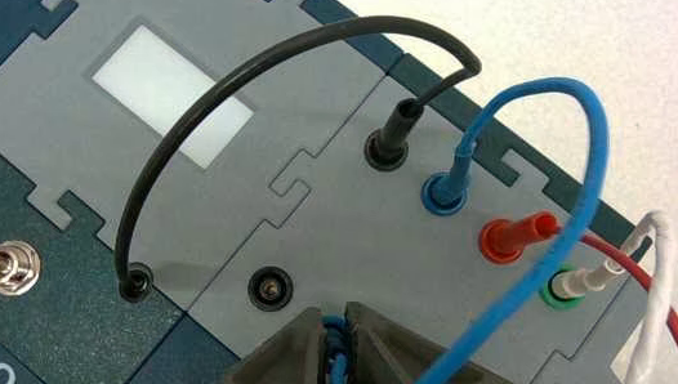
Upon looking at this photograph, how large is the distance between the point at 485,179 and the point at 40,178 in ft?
0.46

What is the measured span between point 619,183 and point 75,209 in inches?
9.42

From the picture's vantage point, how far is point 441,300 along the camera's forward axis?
16.6cm

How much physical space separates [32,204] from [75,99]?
0.04 meters

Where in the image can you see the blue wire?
[597,165]

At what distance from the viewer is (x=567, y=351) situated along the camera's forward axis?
6.52 inches

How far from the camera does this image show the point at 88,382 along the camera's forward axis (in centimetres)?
15.2

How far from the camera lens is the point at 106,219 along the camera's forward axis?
16.3 cm

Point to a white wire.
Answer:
(648,321)

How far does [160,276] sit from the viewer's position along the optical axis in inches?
6.33

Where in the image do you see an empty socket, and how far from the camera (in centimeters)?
(272,289), 16.3 centimeters

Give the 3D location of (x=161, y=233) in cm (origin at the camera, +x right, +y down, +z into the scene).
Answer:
(-5.4, 1.3, 16.4)

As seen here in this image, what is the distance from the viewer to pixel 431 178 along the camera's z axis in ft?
0.56

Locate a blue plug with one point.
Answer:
(444, 187)

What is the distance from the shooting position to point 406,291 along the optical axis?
16.6 centimetres

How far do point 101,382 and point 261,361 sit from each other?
0.272 feet

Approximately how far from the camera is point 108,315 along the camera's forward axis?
157 millimetres

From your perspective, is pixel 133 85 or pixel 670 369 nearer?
pixel 133 85

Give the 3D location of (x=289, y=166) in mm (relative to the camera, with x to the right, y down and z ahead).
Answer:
(-16, -8, 172)

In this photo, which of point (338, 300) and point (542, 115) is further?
point (542, 115)

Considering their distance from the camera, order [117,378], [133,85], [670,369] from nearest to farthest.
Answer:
[117,378] < [133,85] < [670,369]
